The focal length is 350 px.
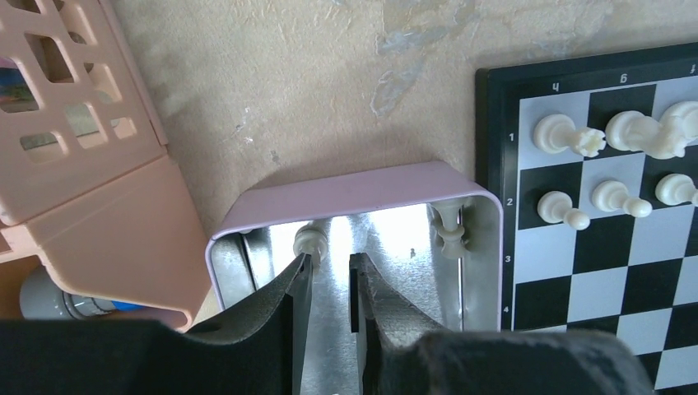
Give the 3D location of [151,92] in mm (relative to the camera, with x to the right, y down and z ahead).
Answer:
(-91, -48, 157)

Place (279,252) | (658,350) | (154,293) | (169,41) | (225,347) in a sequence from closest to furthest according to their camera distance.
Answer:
1. (225,347)
2. (154,293)
3. (169,41)
4. (279,252)
5. (658,350)

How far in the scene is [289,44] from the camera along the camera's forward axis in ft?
0.510

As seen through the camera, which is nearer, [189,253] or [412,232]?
[189,253]

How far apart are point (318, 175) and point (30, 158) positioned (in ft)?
0.351

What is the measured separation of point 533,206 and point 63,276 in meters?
0.184

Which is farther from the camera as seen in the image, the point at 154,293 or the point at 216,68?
the point at 216,68

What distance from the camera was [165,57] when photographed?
0.153 metres

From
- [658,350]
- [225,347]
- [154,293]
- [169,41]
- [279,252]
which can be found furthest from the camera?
[658,350]

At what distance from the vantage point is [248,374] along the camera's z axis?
5.3 centimetres

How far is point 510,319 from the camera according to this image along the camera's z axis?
0.196m

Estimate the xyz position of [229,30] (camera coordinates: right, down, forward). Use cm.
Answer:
(-5.4, -7.4, 15.2)

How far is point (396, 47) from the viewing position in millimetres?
160

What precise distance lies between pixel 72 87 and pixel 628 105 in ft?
0.729

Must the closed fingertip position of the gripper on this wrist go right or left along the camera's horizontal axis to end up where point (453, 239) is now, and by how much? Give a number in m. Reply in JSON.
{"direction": "right", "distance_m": 0.057}

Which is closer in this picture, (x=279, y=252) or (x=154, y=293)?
(x=154, y=293)

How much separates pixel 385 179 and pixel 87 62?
0.395ft

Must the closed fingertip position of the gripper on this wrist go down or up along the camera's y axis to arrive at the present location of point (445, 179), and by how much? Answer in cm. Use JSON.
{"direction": "up", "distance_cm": 3.4}

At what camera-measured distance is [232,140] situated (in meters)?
0.167

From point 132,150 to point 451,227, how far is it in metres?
0.144

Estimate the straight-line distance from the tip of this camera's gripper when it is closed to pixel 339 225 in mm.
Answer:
36

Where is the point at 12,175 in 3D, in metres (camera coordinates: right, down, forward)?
(-0.082, -0.006, 0.084)

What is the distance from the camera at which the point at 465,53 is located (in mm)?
163

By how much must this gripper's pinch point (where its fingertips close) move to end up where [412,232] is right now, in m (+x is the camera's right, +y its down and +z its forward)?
(0.039, -0.008, 0.038)

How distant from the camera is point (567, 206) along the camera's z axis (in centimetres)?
16.6

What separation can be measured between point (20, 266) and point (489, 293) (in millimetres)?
216

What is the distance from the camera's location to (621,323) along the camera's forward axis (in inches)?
8.00
